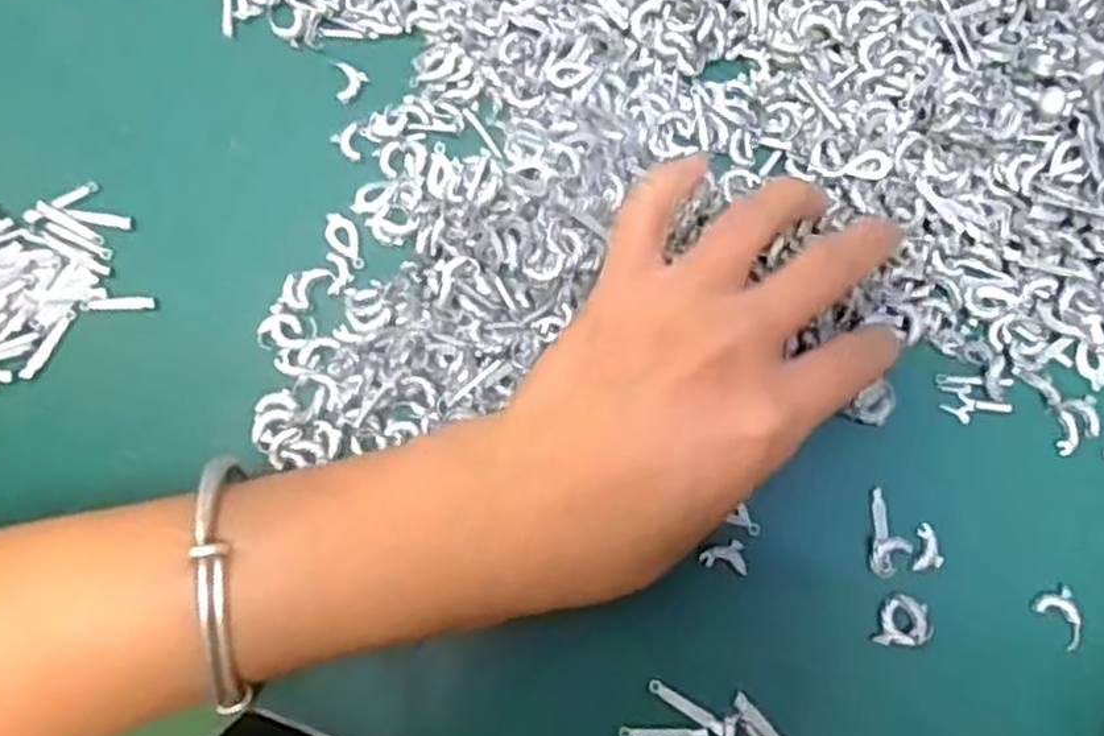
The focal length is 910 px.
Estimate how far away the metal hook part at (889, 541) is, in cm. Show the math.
Opposite edges: (881, 488), (877, 576)
Actual size ≈ 2.7 cm
Size in the image = √((881 - 877)² + (576 - 488)²) = 88 px
Depth = focal length · actual size / size in the image = 910 · 2.7 / 88 = 27.9 cm
